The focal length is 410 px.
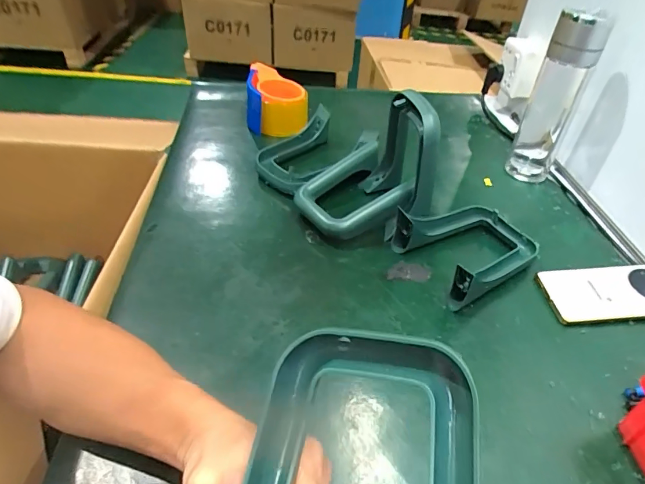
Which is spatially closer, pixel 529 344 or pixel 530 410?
pixel 530 410

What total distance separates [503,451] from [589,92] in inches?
19.97

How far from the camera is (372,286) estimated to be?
0.469 m

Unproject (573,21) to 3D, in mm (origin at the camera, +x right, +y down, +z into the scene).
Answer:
(326, -286, 510)

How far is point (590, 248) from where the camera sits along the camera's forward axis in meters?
0.508

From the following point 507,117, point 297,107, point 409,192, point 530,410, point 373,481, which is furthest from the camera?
point 507,117

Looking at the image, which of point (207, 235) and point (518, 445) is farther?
point (207, 235)

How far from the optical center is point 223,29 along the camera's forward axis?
2295 millimetres

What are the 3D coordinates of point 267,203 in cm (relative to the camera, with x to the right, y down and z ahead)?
(-7.5, -5.4, 58.8)

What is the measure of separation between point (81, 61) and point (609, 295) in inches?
111.55

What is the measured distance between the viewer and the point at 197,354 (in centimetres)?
39.4

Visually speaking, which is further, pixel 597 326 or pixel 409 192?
pixel 409 192

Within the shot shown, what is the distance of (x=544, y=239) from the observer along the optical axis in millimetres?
540

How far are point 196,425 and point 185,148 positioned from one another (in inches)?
19.74

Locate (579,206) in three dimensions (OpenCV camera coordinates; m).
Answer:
(0.384, -0.052, 0.584)

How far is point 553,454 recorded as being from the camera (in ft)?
1.075

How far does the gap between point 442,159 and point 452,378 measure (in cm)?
51.2

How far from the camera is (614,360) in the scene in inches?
15.54

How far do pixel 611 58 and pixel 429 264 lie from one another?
14.87 inches

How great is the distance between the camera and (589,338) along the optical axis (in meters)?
0.415

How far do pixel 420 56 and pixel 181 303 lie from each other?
3.322 feet

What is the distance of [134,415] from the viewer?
29.8 centimetres

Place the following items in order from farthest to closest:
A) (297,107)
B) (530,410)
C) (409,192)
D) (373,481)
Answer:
(297,107) > (409,192) > (530,410) > (373,481)
